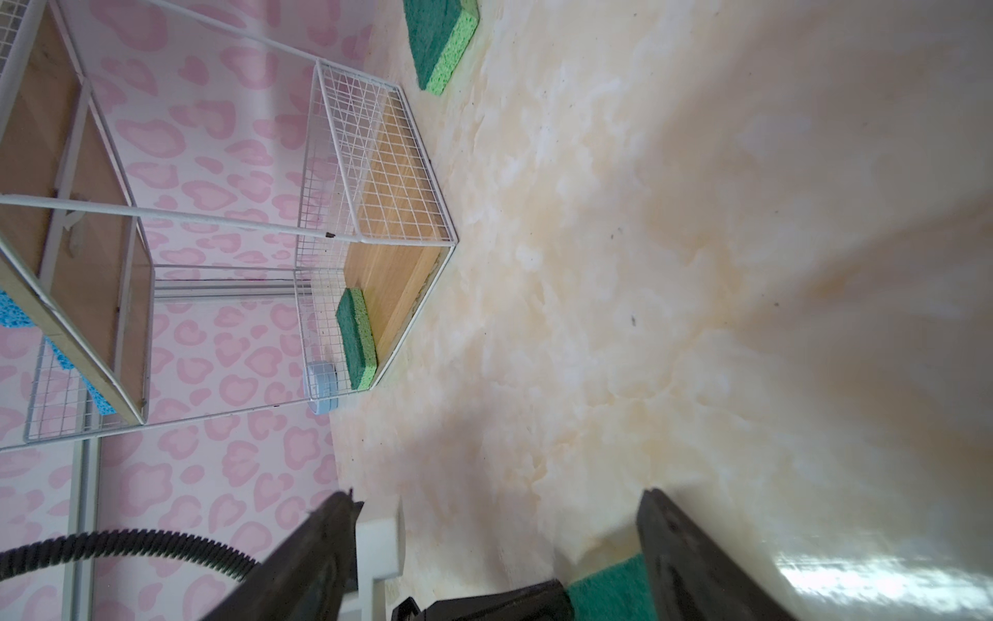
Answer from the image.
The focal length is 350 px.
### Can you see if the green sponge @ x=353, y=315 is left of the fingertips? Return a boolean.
true

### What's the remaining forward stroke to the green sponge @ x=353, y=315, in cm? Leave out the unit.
34.7

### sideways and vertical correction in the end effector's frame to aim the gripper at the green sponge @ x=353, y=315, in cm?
left 18.8 and down 12.2

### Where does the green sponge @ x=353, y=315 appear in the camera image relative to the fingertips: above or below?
above

